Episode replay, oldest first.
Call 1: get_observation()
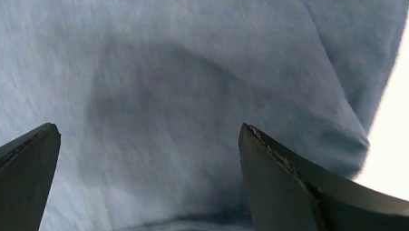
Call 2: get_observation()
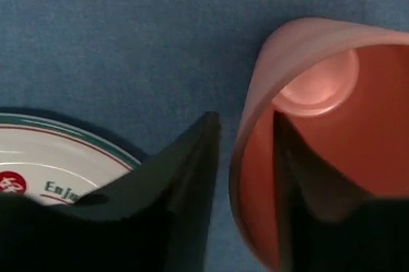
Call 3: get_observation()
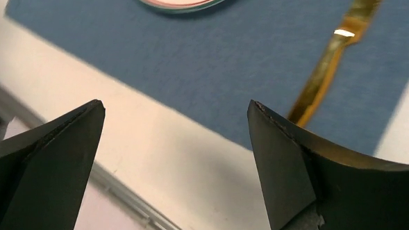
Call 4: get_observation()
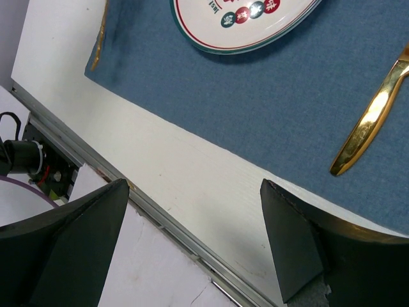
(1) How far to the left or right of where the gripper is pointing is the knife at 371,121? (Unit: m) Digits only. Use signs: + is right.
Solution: 0.144
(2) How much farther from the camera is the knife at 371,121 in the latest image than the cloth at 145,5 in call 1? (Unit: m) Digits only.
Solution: 0.050
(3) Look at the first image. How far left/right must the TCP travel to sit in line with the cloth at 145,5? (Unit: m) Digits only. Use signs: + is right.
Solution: -0.002
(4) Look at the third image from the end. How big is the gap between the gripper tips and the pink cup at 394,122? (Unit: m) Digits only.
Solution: 0.091
